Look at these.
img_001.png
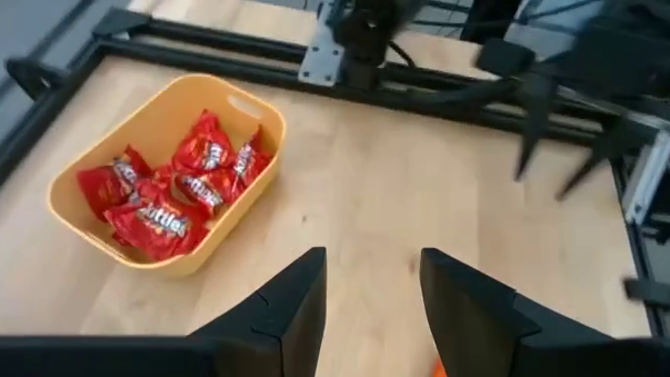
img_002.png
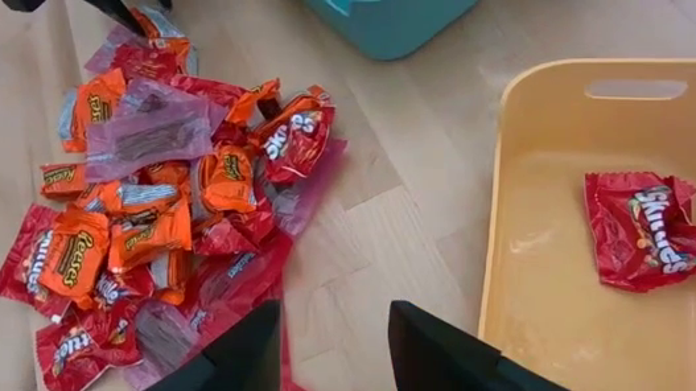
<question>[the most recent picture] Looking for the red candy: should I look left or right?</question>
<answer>right</answer>
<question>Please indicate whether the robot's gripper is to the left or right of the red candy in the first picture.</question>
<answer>right</answer>
